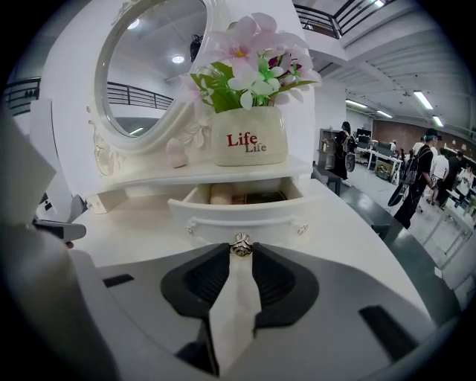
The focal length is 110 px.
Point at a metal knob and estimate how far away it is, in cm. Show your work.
Pixel: (240, 243)
Opposite edges: (236, 254), (248, 235)
Size in pixels = sqrt((248 - 236)^2 + (254 - 235)^2) = 22 px
True size: about 2.0 cm
Distance from the camera = focal length * true size / size in pixels = 110 * 2.0 / 22 = 10.0 cm
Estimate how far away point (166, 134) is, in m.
0.224
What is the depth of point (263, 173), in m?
0.134
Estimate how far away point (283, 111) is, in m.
0.232
